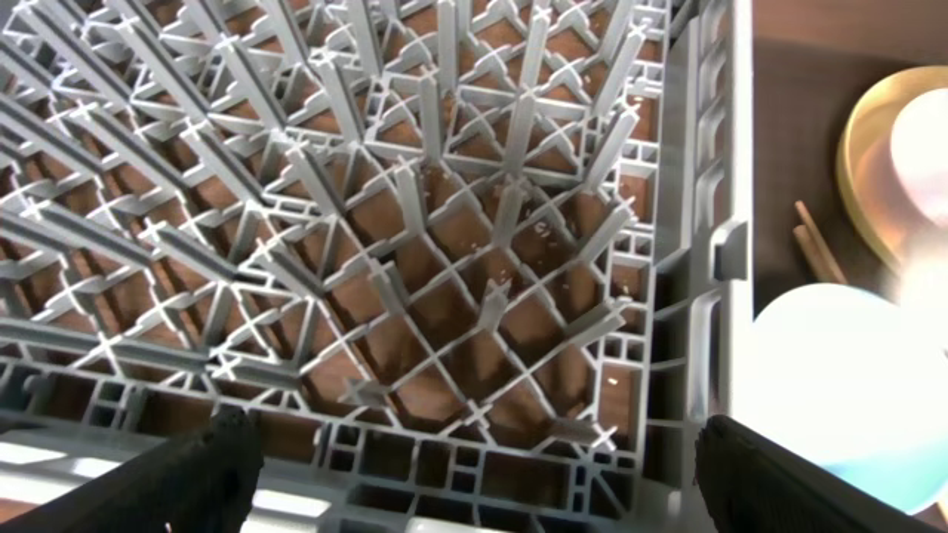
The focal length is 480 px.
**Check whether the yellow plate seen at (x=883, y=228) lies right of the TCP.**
Yep.

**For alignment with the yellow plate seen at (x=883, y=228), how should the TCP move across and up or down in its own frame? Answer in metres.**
Move 0.263 m right and 0.041 m down.

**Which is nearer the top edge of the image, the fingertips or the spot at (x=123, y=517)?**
The fingertips are nearer the top of the image than the spot at (x=123, y=517).

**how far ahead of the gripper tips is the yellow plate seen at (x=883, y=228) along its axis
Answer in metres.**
0.219 m or so.

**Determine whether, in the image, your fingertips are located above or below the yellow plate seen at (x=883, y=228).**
In the image, the fingertips are below the yellow plate seen at (x=883, y=228).

